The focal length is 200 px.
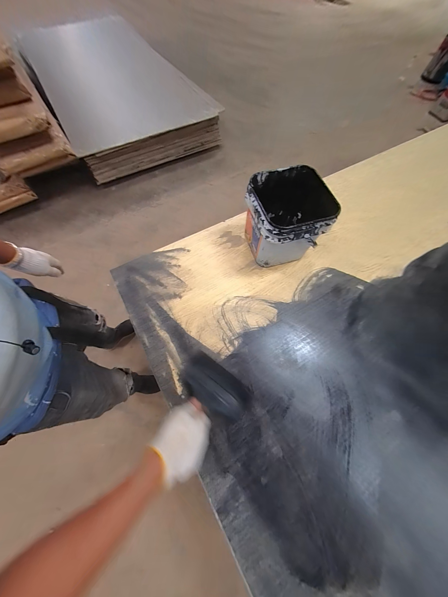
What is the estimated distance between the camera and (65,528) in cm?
26.7

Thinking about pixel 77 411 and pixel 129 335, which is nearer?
pixel 77 411

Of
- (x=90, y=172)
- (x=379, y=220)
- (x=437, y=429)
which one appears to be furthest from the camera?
(x=90, y=172)

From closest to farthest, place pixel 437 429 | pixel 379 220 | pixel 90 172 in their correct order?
pixel 437 429 < pixel 379 220 < pixel 90 172

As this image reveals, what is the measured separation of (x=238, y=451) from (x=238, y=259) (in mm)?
534

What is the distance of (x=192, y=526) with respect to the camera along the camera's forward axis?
0.98 metres

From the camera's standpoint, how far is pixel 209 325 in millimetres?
590

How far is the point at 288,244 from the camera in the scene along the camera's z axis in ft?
1.79

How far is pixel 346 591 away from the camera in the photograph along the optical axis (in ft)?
1.27

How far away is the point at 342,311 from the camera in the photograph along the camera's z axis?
622 mm

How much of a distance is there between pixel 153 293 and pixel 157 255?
0.445ft

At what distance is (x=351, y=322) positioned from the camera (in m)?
0.61

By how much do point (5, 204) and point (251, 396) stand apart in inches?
79.94

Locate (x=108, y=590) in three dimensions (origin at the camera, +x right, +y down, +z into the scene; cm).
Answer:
(-48.9, 123.8, 85.4)

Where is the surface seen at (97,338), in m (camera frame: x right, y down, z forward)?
(-0.678, 0.217, 1.078)

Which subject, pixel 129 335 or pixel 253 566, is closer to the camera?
pixel 253 566

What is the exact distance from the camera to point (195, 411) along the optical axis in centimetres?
43.8

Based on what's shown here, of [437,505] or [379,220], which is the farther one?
[379,220]

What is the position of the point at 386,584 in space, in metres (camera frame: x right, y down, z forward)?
(0.312, 0.551, 0.388)

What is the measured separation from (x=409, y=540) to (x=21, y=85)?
248.9cm

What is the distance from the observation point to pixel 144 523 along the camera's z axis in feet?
3.27

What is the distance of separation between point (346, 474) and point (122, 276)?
0.79 meters

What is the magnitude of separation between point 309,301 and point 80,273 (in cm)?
145.7
